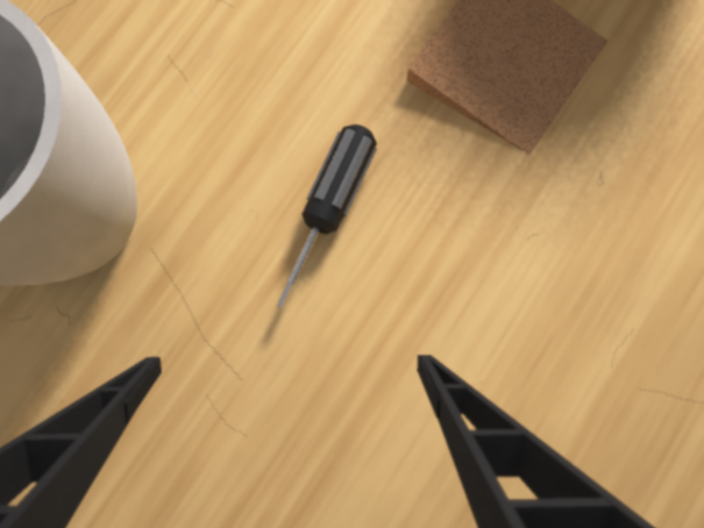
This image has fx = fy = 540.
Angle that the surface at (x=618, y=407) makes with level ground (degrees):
0
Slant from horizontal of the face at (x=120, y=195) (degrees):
81
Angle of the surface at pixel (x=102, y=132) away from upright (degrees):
4
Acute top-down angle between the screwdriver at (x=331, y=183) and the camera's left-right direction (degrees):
66
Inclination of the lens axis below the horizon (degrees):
77
